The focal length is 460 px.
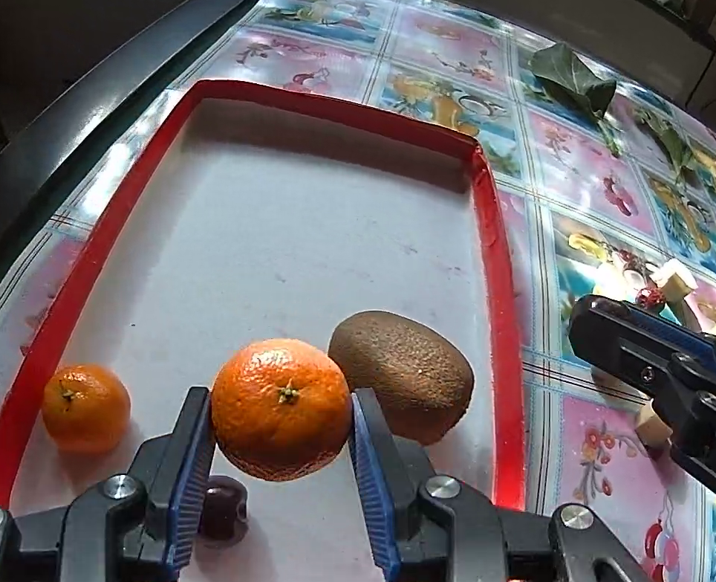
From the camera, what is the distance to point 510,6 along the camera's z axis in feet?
3.57

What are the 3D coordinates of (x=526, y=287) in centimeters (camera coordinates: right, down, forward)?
(10.6, -0.2, 27.1)

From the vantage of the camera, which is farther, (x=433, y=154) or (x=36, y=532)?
(x=433, y=154)

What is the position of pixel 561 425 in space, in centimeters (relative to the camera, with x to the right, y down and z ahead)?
(11.1, 7.1, 22.2)

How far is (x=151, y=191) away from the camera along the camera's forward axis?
0.23 metres

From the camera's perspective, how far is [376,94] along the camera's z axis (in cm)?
36.2

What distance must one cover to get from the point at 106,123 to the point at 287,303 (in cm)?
19.2

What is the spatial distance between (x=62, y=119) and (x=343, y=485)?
303mm

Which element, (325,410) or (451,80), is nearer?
(325,410)

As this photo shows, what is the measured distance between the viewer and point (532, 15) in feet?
3.60

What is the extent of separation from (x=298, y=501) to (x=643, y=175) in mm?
461

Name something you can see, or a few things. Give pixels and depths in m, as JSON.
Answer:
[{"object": "red-rimmed tray", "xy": [498, 255], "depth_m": 0.247}, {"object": "small dark glossy fruit", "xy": [222, 511], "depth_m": 0.141}, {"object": "fuzzy brown oval kiwi", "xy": [401, 374], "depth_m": 0.171}, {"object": "smaller mandarin", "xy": [85, 408], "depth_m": 0.141}]

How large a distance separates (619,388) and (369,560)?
184 mm

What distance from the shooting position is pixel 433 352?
7.00 inches

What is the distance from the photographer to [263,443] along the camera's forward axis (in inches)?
3.93

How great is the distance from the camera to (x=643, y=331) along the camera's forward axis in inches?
5.94

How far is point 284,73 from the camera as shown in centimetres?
35.5

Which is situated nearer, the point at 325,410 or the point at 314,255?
the point at 325,410
